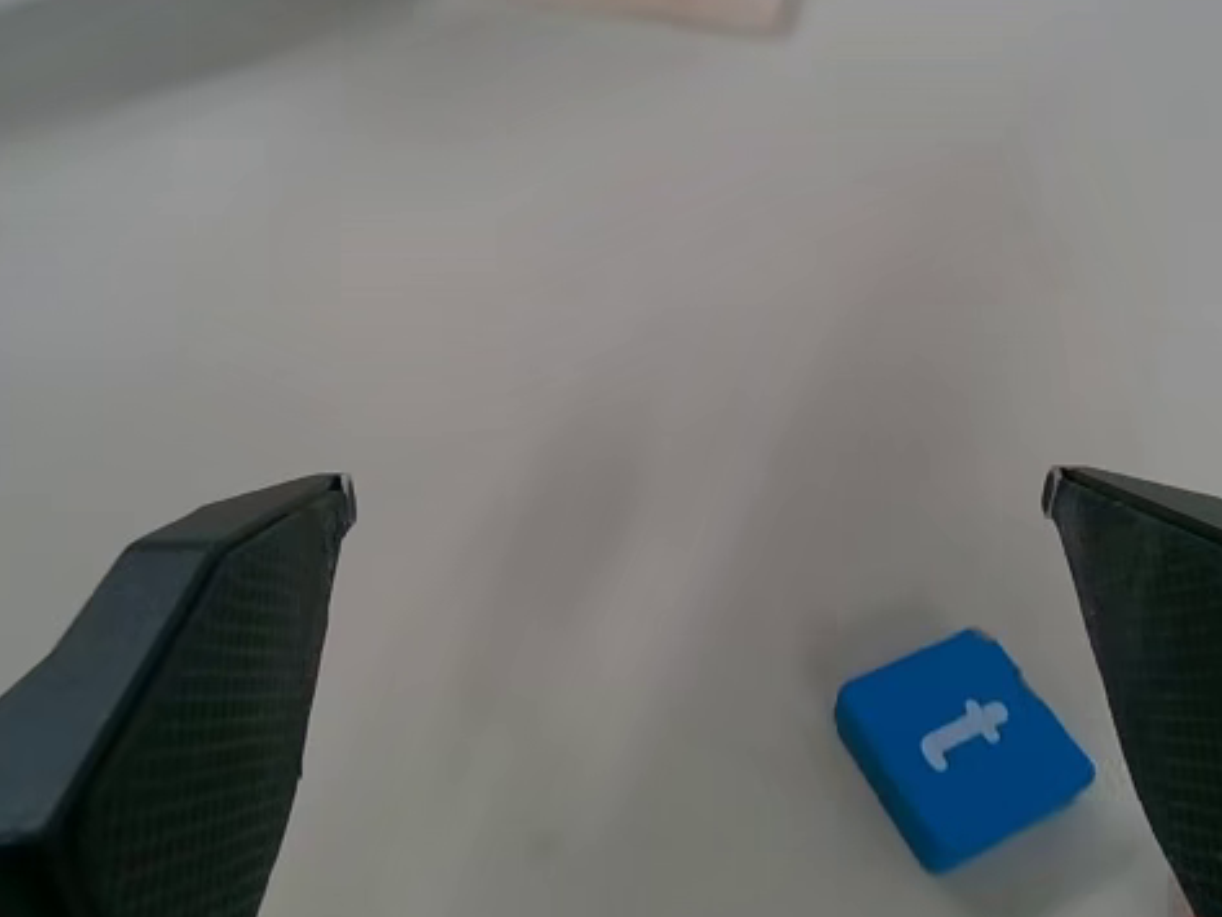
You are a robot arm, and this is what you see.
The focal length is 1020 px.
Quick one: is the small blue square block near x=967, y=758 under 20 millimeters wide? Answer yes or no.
no
